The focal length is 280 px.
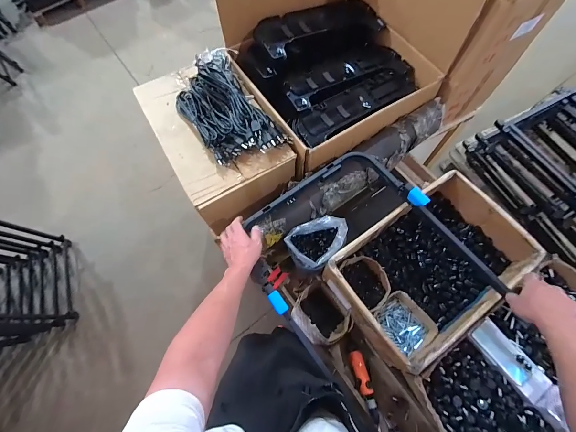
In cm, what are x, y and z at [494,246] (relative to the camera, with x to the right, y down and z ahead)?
(65.8, 9.8, 88.5)

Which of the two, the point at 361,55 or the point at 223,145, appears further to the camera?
the point at 361,55

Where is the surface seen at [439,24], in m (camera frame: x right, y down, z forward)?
(0.480, -0.607, 0.877)

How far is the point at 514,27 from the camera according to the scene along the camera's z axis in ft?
2.659

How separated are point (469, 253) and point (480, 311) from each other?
14.9 centimetres

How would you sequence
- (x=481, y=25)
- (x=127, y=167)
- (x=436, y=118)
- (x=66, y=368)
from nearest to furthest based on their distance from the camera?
(x=481, y=25) → (x=436, y=118) → (x=66, y=368) → (x=127, y=167)

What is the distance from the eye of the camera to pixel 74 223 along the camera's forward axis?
175.4cm

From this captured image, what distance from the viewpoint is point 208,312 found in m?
0.516

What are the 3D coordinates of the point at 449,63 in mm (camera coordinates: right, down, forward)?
(524, -496, 901)

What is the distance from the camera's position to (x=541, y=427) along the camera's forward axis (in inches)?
26.40

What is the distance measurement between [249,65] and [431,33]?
61.9 centimetres

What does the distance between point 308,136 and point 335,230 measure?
0.322 meters

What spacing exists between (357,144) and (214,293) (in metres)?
0.670

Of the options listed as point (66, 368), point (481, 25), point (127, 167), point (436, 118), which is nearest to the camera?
point (481, 25)

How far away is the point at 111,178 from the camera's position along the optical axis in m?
1.854

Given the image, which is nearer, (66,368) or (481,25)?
(481,25)

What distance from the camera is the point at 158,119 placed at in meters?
0.916

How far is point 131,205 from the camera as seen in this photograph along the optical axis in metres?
1.789

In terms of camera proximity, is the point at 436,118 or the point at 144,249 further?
the point at 144,249

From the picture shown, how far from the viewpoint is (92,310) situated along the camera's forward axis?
62.34 inches

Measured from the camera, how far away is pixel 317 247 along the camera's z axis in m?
0.864

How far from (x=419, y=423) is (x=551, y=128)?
6.475 ft

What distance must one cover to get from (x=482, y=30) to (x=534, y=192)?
113.4cm
